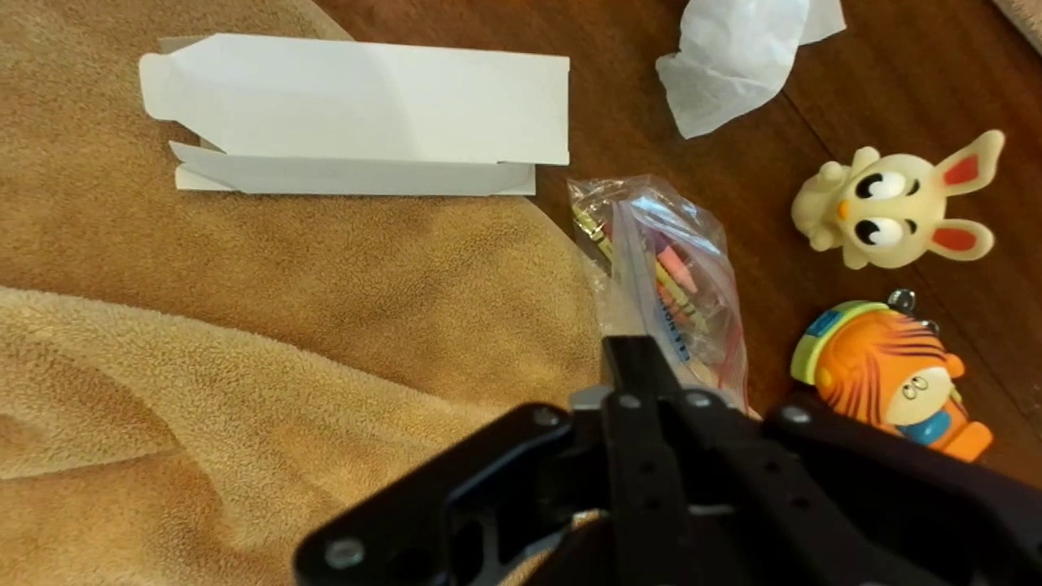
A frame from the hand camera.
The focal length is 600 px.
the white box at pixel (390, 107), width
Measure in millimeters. 74 mm
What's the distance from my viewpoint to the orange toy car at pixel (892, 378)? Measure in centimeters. 37.3 cm
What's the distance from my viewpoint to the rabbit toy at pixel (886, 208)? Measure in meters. 0.305 m
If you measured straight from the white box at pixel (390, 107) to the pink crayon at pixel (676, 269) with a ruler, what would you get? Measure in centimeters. 18.5 cm
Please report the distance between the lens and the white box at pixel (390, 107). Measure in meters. 0.286 m
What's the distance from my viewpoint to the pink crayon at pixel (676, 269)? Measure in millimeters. 355 mm
